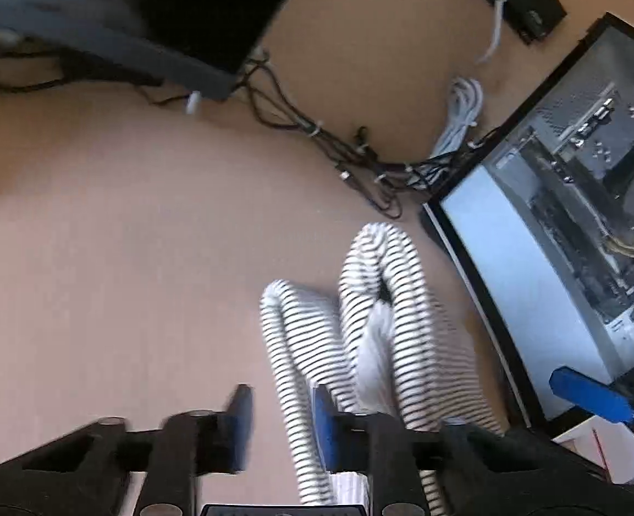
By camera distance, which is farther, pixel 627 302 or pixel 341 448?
pixel 627 302

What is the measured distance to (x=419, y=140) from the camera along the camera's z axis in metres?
0.547

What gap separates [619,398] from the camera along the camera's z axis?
17.5 cm

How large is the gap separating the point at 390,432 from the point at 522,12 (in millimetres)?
525

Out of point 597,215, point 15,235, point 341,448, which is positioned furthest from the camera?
point 597,215

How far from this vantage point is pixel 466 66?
1.531ft

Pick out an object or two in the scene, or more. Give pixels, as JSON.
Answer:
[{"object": "striped garment", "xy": [396, 327]}]

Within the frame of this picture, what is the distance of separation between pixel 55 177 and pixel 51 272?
0.256 ft

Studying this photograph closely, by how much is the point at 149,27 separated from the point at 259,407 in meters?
0.230

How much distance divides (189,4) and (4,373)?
0.217 meters

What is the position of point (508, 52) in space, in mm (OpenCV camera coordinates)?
(264, -280, 457)

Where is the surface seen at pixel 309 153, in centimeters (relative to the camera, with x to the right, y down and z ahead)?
(-0.8, -12.1, 46.1)

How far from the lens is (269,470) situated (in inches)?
7.53

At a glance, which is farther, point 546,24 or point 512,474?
point 546,24

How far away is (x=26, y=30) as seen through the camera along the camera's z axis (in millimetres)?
165

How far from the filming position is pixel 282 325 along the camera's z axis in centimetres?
24.5

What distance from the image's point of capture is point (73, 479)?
5.5 centimetres

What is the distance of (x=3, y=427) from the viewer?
0.124 metres
